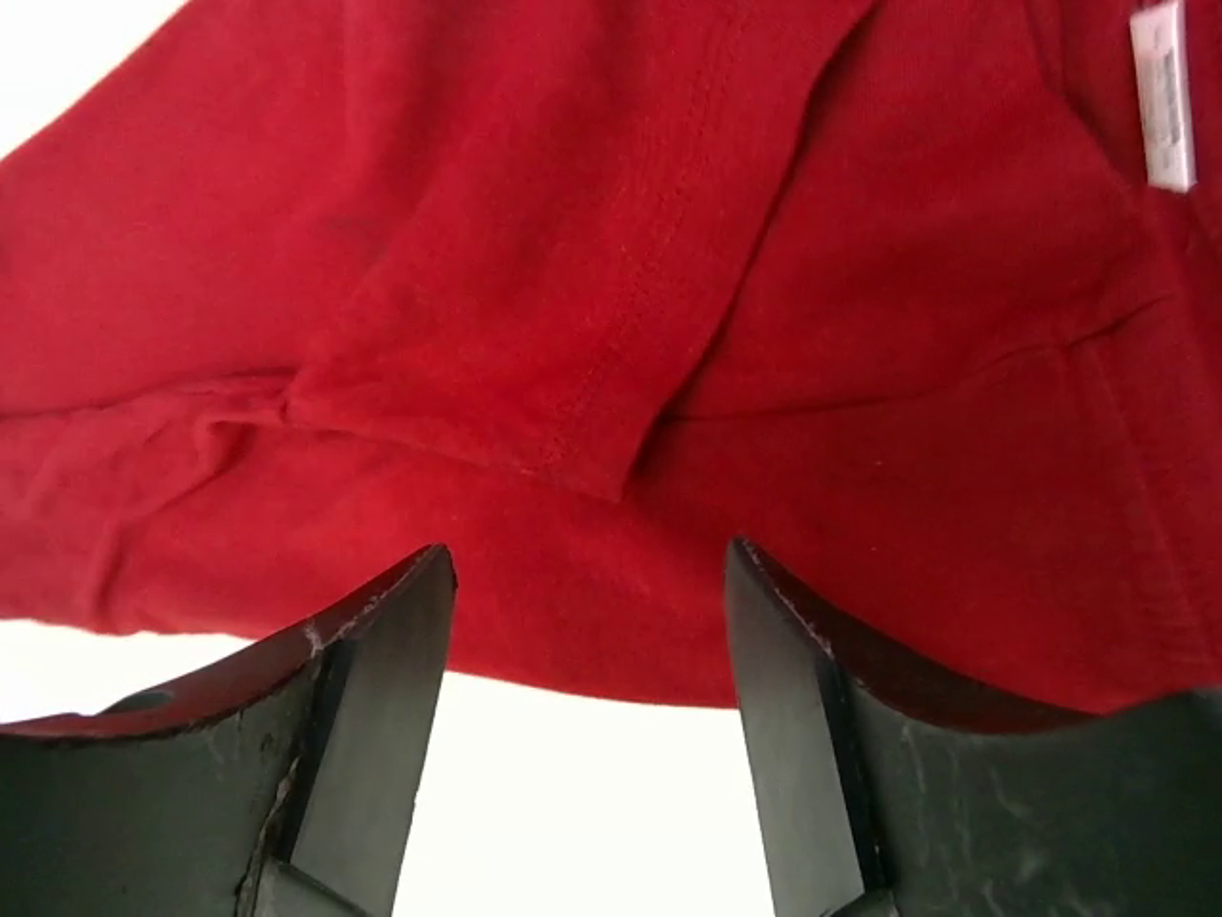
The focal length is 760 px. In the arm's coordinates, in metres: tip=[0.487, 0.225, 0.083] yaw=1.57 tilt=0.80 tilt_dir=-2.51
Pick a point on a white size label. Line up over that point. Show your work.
White size label: at (1159, 52)
Spot straight below the gripper: (676, 508)
Gap right in the image: about 0.084 m
Gap up in the image: about 0.086 m
Image right, in the arm's axes = (cos(yaw), sin(yaw)) = (cos(1.57), sin(1.57)) = (0.001, 1.000)
Image up, in the arm's axes = (-sin(yaw), cos(yaw)) = (-1.000, 0.001)
Move = gap right * image right + gap up * image up = 0.084 * (0.001, 1.000) + 0.086 * (-1.000, 0.001) = (-0.086, 0.084) m
New position = tip + move = (0.487, 0.225) + (-0.086, 0.084) = (0.401, 0.309) m
Length of the move = sqrt((-0.086)^2 + 0.084^2) = 0.120 m
Lined up before the move (within 0.02 m)? 0.120 >= 0.02, so no
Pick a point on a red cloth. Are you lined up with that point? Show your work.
Red cloth: at (579, 291)
Spot straight below the gripper: (676, 508)
Gap right in the image: about -0.023 m
Gap up in the image: about 0.050 m
Image right, in the arm's axes = (cos(yaw), sin(yaw)) = (cos(1.57), sin(1.57)) = (0.001, 1.000)
Image up, in the arm's axes = (-sin(yaw), cos(yaw)) = (-1.000, 0.001)
Move = gap right * image right + gap up * image up = -0.023 * (0.001, 1.000) + 0.050 * (-1.000, 0.001) = (-0.050, -0.023) m
New position = tip + move = (0.487, 0.225) + (-0.050, -0.023) = (0.437, 0.202) m
Length of the move = sqrt((-0.050)^2 + (-0.023)^2) = 0.055 m
Lined up (within 0.02 m)? 0.055 >= 0.02, so no
